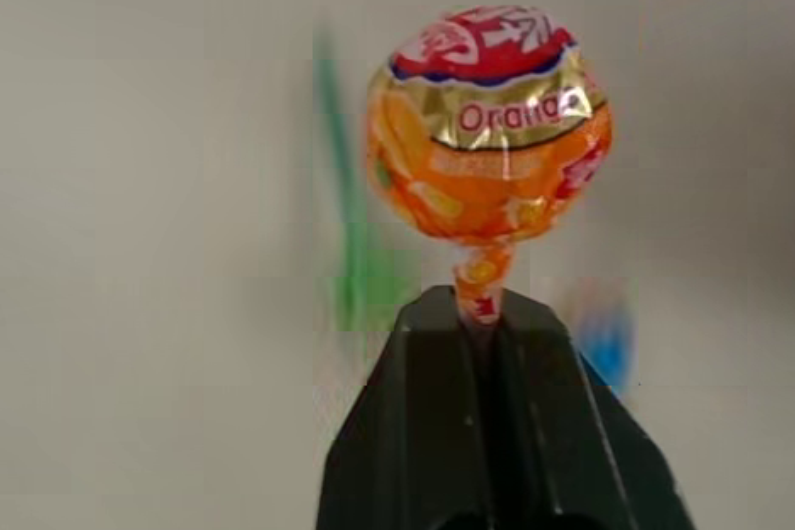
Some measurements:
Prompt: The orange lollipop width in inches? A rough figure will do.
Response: It's about 1 in across.

